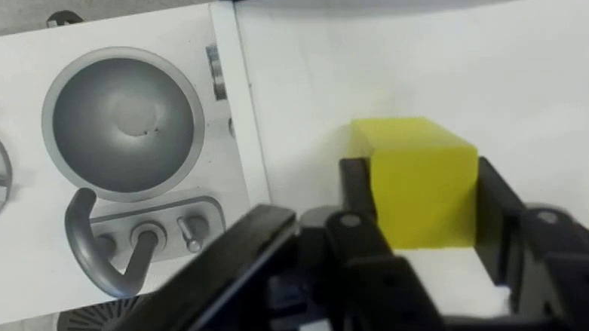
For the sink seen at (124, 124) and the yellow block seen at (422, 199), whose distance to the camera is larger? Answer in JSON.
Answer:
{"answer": "sink"}
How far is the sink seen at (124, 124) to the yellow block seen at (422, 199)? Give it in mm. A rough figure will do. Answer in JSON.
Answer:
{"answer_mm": 533}
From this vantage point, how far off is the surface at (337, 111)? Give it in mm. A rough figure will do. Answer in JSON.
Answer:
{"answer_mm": 218}
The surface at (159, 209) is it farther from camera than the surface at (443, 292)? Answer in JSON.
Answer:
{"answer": true}
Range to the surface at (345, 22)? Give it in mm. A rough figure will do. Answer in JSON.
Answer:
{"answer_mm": 209}
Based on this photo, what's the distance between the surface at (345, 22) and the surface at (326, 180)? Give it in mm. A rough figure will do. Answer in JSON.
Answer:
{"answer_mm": 64}
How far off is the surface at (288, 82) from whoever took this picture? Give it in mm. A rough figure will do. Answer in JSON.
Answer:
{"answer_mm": 213}
